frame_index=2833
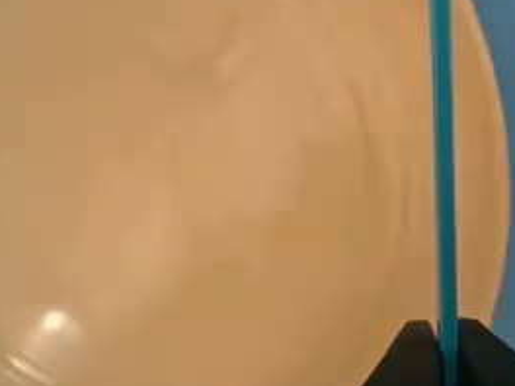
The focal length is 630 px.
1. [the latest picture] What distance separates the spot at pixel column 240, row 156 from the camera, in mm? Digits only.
203
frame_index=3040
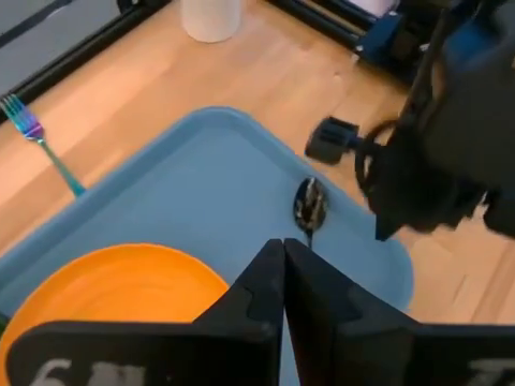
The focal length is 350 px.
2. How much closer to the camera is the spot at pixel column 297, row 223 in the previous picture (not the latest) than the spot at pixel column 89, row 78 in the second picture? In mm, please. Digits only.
308
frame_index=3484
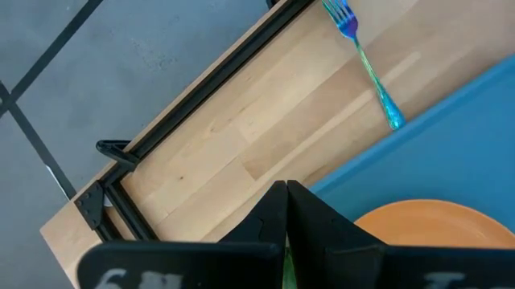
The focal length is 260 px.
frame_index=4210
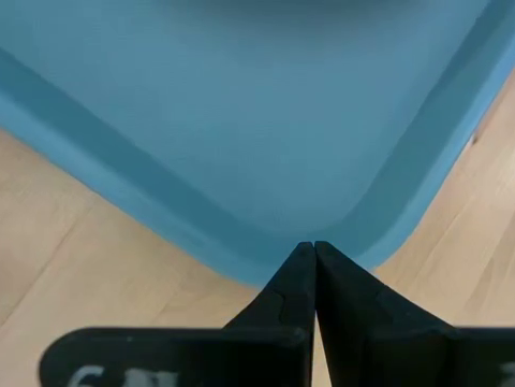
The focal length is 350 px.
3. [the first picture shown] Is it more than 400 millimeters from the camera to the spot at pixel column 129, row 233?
No
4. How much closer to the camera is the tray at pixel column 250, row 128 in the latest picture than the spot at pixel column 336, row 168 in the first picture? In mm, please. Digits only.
41
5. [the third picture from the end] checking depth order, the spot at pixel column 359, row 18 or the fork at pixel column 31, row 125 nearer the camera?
fork at pixel column 31, row 125
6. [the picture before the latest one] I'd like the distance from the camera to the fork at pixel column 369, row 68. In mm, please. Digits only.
357
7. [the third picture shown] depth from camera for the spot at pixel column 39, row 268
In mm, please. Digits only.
1598
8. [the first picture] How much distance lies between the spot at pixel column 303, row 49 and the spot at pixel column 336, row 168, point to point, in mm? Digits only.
36
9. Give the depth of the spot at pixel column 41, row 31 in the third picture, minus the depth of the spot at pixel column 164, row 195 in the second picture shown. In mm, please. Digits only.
1189
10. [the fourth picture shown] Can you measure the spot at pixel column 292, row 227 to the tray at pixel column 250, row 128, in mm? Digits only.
48
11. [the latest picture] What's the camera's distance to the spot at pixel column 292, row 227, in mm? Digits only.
159
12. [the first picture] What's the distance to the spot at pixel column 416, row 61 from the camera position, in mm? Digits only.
177
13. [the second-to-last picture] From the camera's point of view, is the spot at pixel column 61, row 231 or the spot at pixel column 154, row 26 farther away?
spot at pixel column 154, row 26
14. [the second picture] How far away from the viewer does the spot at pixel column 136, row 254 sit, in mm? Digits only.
374
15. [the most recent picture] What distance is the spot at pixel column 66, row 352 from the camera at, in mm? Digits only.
37
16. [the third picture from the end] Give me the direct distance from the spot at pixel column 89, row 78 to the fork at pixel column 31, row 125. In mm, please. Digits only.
109
